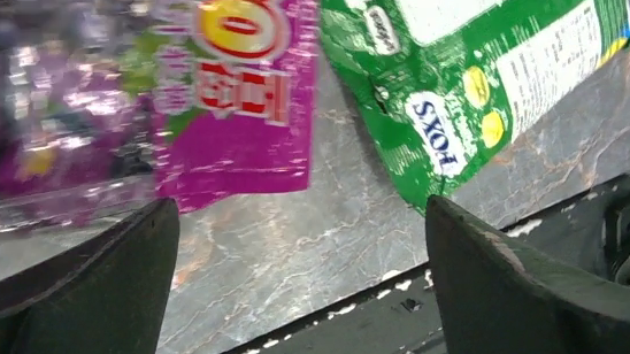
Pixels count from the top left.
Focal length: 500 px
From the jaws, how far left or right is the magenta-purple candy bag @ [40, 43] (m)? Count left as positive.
0.066
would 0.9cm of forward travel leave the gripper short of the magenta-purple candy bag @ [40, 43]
yes
